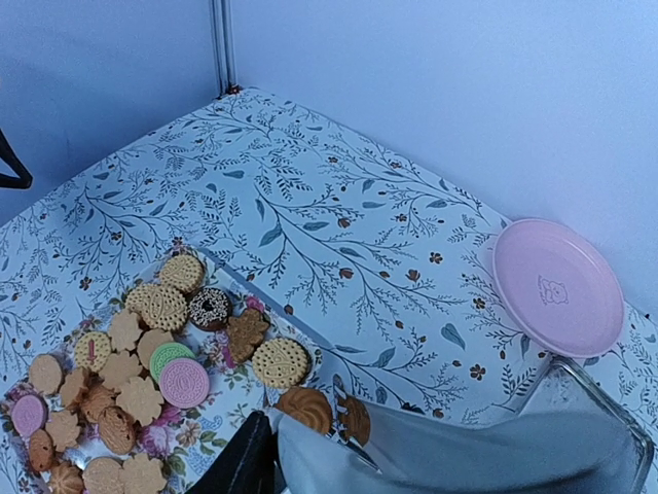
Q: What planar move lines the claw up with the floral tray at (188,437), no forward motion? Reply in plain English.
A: 4.7 in left and 6.5 in down to line up with the floral tray at (188,437).
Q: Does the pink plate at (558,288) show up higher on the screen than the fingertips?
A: Yes.
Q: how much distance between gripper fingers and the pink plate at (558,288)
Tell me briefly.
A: Approximately 15.4 in.
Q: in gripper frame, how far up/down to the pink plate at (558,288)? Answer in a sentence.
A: The TCP, moving up or down in gripper coordinates to center on the pink plate at (558,288), needs to go 4.6 in down.
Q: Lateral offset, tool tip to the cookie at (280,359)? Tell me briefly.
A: From here, 1.7 in left.
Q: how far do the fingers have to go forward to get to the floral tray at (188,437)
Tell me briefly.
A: Close to 3.7 in.
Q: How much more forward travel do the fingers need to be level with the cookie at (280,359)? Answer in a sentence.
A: It's 6.3 in.
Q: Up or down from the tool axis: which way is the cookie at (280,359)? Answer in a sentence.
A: In the gripper's own frame, pointing straight at the cookie at (280,359) requires the gripper to move down.
